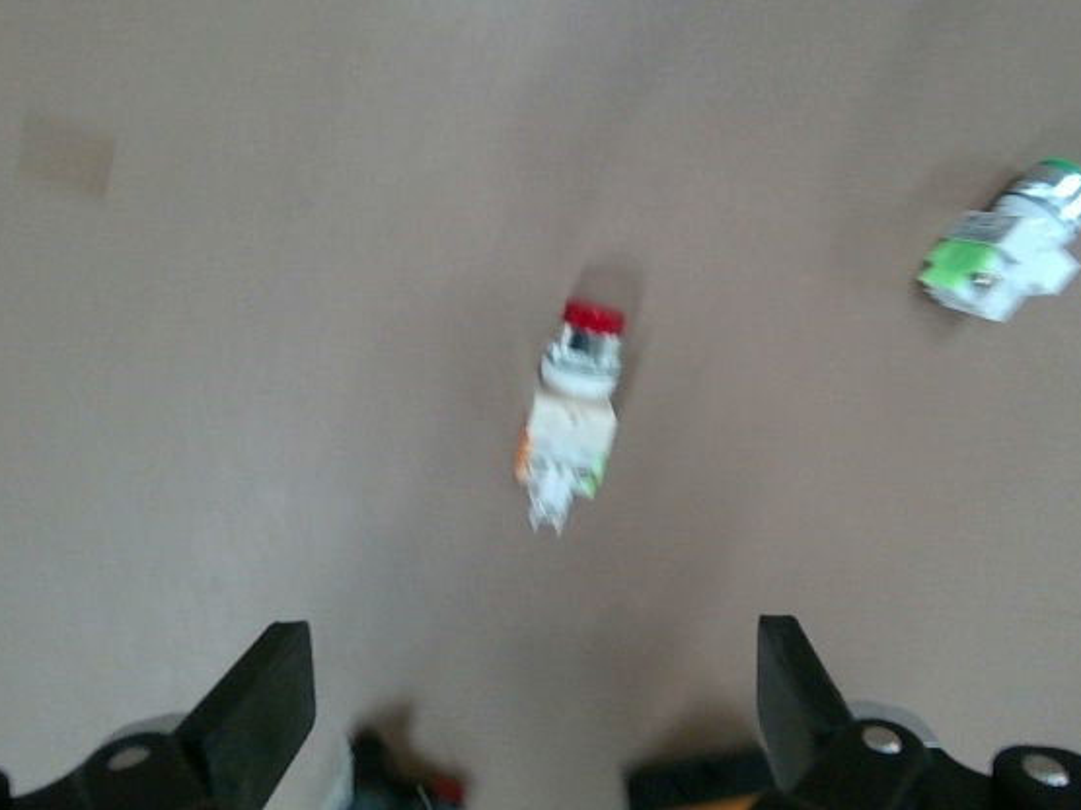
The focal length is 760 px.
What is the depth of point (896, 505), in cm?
33.3
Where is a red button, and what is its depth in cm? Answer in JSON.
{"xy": [573, 409], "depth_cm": 27.1}
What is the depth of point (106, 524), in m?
0.30
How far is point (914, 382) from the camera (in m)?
0.32
